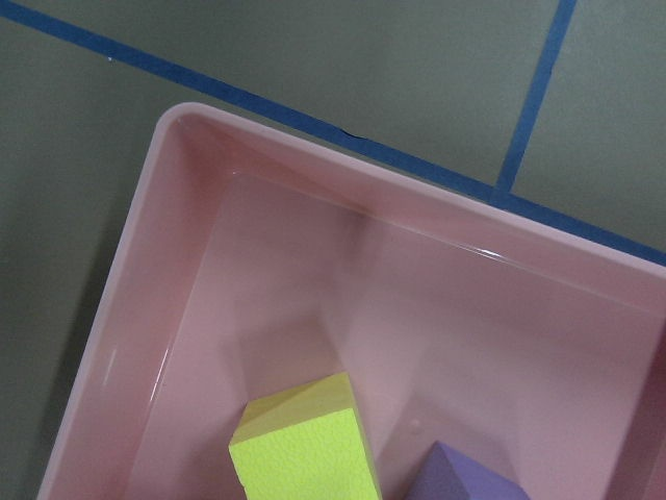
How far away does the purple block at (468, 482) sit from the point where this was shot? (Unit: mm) 249mm, roughly.
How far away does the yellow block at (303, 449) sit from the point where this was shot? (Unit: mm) 228mm, roughly.
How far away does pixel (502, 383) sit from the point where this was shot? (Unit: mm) 292mm, roughly.
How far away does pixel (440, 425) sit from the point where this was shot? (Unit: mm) 292mm, roughly.
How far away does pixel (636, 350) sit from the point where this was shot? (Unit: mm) 293mm, roughly.
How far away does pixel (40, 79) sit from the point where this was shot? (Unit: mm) 282mm, roughly.
